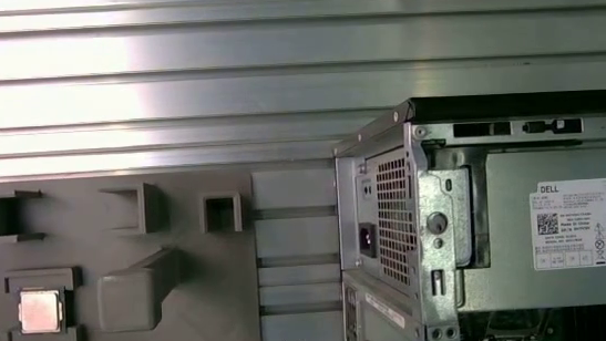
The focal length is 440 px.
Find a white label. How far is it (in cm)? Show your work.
Position in the image: (566, 224)
Endpoints: (567, 181), (572, 268)
Apparent span = √((572 − 567)² + (268 − 181)²) = 87 px
Physical span ≈ 4.2 cm
Depth = focal length × physical span ÷ apparent span = 440 × 4.2 ÷ 87 = 21.2 cm
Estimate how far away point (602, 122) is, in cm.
20.1
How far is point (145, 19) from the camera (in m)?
0.366
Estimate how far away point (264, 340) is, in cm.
36.5
